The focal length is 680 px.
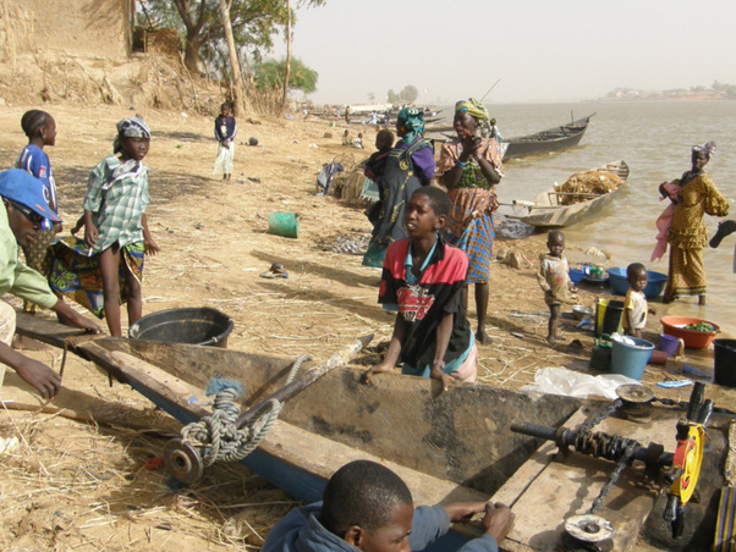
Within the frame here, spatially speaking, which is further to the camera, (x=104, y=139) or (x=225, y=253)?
(x=104, y=139)

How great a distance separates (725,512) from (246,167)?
13374mm

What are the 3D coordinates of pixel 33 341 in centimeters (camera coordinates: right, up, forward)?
(-249, -50, 535)

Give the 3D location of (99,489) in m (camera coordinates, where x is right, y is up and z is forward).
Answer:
(-1.35, -1.08, 3.56)

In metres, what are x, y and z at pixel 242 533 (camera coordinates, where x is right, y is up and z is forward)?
(-0.59, -1.23, 3.29)

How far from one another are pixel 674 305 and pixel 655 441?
5.61 meters

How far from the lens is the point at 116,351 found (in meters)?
3.85

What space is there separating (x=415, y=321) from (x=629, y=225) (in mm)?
11038

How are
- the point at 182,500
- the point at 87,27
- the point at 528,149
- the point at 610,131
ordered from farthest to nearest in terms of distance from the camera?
1. the point at 610,131
2. the point at 528,149
3. the point at 87,27
4. the point at 182,500

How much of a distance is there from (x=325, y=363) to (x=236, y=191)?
29.5 feet

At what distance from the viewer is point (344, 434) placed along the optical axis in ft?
12.5

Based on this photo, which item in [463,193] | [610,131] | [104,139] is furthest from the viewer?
[610,131]

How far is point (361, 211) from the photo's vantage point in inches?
485

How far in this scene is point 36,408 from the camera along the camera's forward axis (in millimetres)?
4260

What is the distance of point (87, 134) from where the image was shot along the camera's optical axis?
1565 centimetres

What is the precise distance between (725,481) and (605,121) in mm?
69553

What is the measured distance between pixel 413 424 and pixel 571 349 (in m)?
3.09

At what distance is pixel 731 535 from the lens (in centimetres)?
274

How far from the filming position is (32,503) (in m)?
3.39

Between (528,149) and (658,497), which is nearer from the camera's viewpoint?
(658,497)

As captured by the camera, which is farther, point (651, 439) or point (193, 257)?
point (193, 257)

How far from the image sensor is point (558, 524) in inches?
99.6

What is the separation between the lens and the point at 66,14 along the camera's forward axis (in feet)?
67.2
